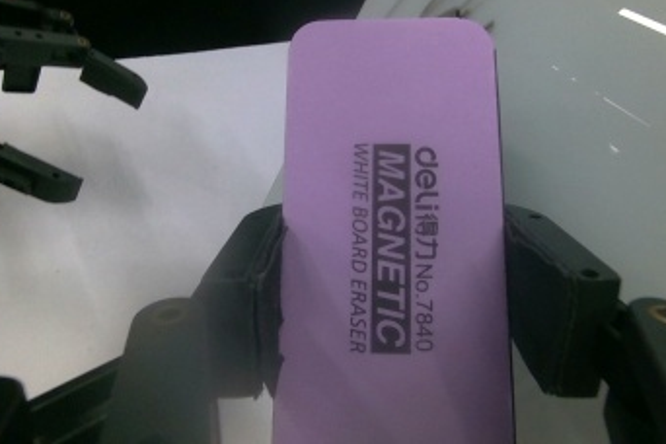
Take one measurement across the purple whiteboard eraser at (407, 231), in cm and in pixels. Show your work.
Actual size ≈ 4.1 cm
Opposite edges: (287, 231), (501, 231)
Size in pixels = 501 - 287 = 214 px
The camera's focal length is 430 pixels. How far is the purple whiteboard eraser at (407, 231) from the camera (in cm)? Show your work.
Distance from the camera = focal length * actual size / size in pixels = 430 * 4.1 / 214 = 8.2 cm
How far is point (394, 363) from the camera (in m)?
0.077
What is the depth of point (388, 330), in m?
0.078
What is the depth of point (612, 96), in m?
0.130
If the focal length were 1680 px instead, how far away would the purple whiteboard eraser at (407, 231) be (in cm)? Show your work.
Distance from the camera = focal length * actual size / size in pixels = 1680 * 4.1 / 214 = 32.2 cm
